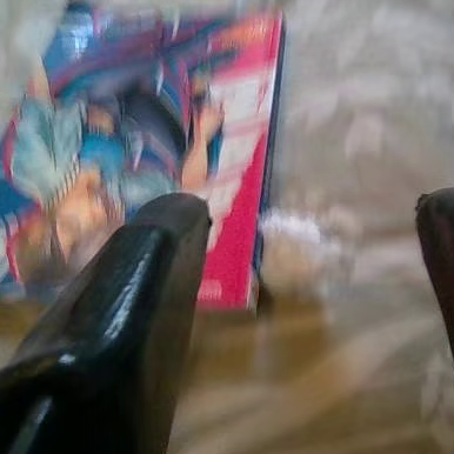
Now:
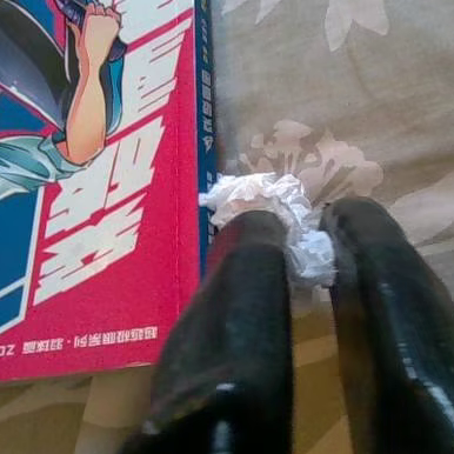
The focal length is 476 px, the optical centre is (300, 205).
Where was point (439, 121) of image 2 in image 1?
[401, 208]
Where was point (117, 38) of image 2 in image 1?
[220, 127]
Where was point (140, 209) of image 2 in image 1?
[221, 225]
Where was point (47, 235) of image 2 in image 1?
hidden
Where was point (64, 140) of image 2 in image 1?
[179, 179]
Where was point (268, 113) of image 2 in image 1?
[303, 186]
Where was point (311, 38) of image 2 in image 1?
[335, 149]
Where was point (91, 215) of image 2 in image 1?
hidden
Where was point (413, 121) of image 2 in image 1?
[386, 205]
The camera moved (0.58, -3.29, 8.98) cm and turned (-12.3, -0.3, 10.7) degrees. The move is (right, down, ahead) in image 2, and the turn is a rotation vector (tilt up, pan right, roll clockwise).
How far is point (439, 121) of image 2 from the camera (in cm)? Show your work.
Match in image 1: (401, 208)
Lens distortion: small
Without the rotation = (401, 208) rotated by (12.3, 0.3, -10.7) degrees = (395, 85)
Parallax in x = 395 - 439 = -44 px
Pixels from centre = 395 - 300 = 95 px
Depth = (focal length * move right - pixels from centre * move ahead) / parallax = (476 * 0.58 - 95 * 8.98) / (-44) = (276.08 - 853.1) / (-44) = -577.02 / (-44) = 13.1 cm
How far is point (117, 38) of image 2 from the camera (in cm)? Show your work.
Match in image 1: (220, 127)
Lens distortion: small
Without the rotation = (220, 127) rotated by (12.3, 0.3, -10.7) degrees = (194, 35)
Parallax in x = 194 - 117 = 77 px
Pixels from centre = 194 - 300 = -106 px
Depth = (focal length * move right - pixels from centre * move ahead) / parallax = (476 * 0.58 - (-106) * 8.98) / 77 = (276.08 - (-951.88)) / 77 = 1227.96 / 77 = 15.9 cm
